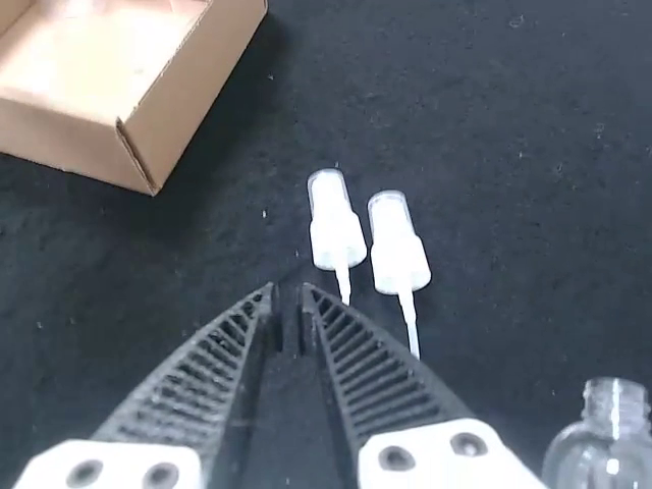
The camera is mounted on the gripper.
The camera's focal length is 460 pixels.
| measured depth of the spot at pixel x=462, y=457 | 8 centimeters |
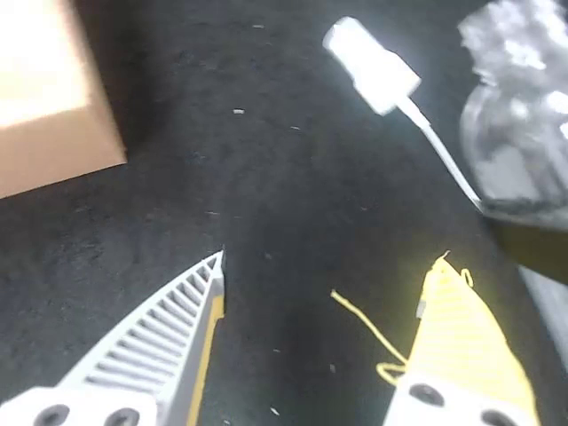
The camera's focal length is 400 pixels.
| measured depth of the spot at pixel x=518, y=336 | 18 centimeters |
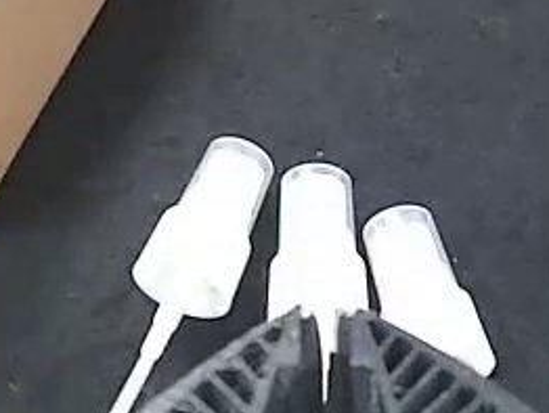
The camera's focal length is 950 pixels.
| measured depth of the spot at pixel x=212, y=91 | 27 centimeters |
